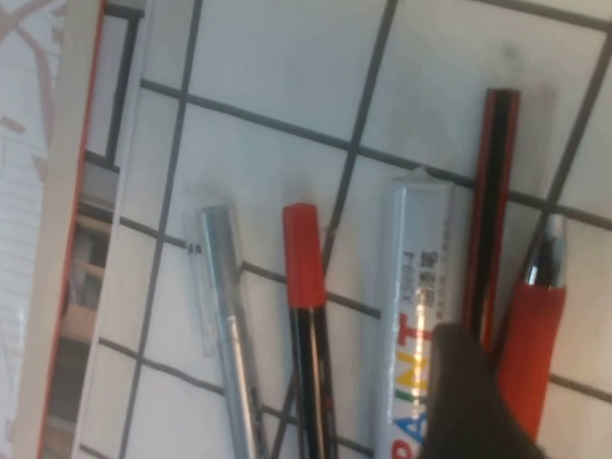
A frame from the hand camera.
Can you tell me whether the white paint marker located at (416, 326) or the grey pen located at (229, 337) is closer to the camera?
Should be the white paint marker.
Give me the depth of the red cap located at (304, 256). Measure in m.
It's about 0.17 m away.
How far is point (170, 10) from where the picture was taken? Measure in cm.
17 cm from the camera.
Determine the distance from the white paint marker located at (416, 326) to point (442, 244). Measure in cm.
Just about 2 cm.
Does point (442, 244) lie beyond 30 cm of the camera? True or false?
False
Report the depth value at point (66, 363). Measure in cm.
Point (66, 363) sits about 21 cm away.
